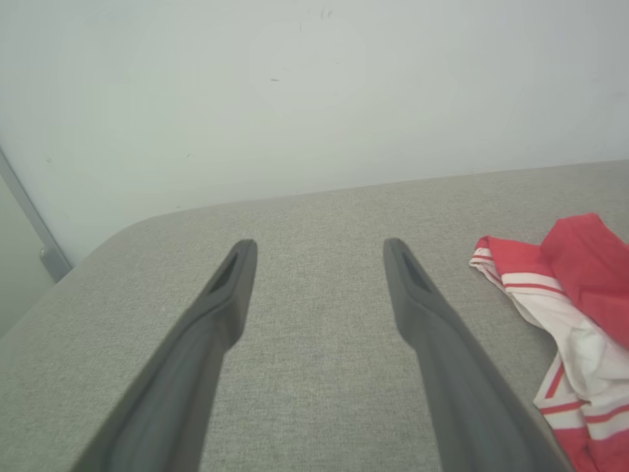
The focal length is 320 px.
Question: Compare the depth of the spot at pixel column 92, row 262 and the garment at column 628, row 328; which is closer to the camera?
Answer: The garment at column 628, row 328

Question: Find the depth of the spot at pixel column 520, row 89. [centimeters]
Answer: Approx. 56.0 centimeters

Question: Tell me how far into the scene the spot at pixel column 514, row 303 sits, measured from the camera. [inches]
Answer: Approx. 9.6 inches

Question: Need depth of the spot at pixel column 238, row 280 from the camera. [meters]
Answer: Approx. 0.088 meters

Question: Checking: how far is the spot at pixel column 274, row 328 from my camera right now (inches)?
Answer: Approx. 10.6 inches

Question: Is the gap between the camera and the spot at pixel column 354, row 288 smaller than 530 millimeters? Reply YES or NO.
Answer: YES

